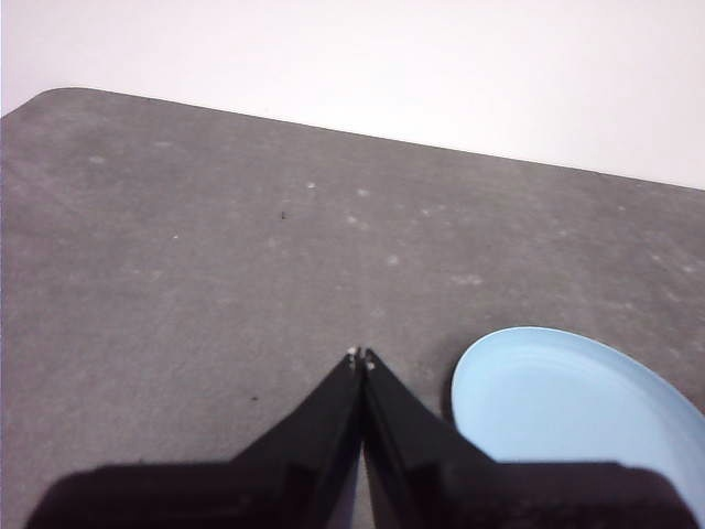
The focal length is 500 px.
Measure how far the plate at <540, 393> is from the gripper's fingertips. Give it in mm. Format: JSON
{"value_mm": 305}
